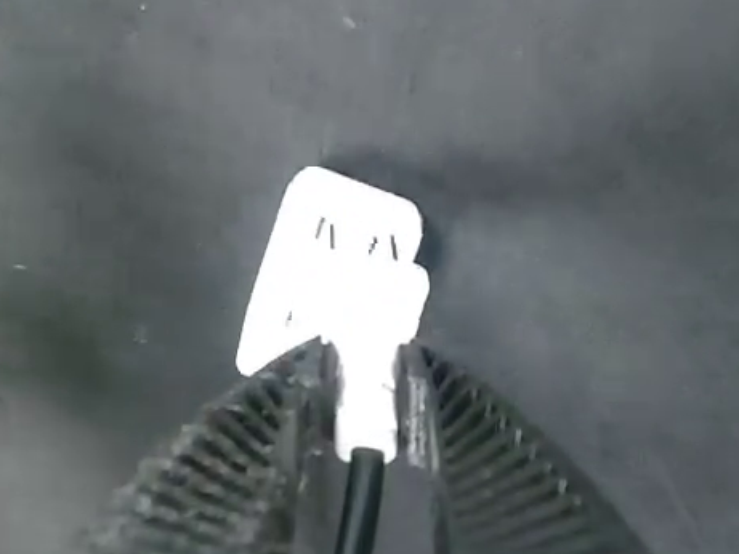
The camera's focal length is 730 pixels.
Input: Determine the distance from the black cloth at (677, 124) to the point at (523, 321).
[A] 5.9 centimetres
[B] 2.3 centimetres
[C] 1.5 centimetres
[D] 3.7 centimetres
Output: [A]
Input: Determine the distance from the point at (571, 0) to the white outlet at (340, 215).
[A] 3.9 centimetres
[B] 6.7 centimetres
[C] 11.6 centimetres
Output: [B]
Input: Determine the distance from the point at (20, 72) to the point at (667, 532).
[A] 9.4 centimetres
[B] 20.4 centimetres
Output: [B]
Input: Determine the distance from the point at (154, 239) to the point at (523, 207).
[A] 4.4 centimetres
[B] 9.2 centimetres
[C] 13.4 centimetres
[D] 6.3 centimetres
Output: [B]
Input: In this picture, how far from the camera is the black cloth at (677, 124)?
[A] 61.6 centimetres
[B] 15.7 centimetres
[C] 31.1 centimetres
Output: [B]
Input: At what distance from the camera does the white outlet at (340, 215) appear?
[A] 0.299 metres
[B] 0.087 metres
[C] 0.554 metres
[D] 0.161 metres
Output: [D]
